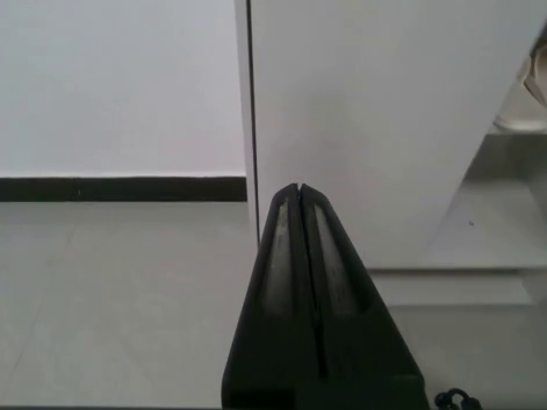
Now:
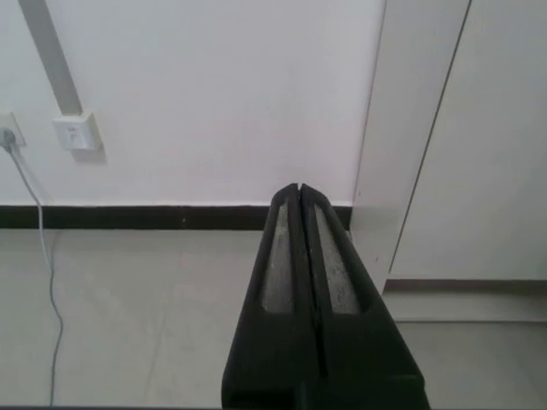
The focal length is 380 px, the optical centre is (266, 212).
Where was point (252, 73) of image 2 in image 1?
[106, 27]
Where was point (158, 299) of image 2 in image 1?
[37, 280]
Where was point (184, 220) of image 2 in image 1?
[74, 193]
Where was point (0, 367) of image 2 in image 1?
out of view
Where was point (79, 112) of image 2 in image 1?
out of view
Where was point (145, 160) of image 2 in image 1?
[14, 129]
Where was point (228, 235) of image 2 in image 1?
[123, 209]
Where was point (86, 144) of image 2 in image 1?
out of view
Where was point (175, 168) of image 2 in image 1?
[51, 138]
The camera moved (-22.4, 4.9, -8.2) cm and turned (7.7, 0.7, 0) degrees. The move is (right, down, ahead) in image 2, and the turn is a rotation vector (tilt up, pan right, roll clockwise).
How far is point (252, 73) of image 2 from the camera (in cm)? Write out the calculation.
Same point in image 1: (106, 27)
Lens distortion: small
Corrected for the turn = (106, 27) rotated by (-7.7, -0.7, 0) degrees = (109, 86)
Shift in x = 109 - 252 = -143 px
Pixels from centre = 109 - 266 = -157 px
Depth = (focal length * move right - pixels from centre * move ahead) / shift = (380 * (-22.4) - (-157) * (-8.2)) / (-143) = (-8512 - 1287.4) / (-143) = -9799.4 / (-143) = 68.5 cm
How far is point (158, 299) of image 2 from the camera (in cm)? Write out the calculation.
Same point in image 1: (37, 280)
Lens distortion: small
Corrected for the turn = (37, 280) rotated by (-7.7, -0.7, 0) degrees = (23, 335)
Shift in x = 23 - 158 = -135 px
Pixels from centre = 23 - 266 = -243 px
Depth = (focal length * move right - pixels from centre * move ahead) / shift = (380 * (-22.4) - (-243) * (-8.2)) / (-135) = (-8512 - 1992.6) / (-135) = -10504.6 / (-135) = 77.8 cm
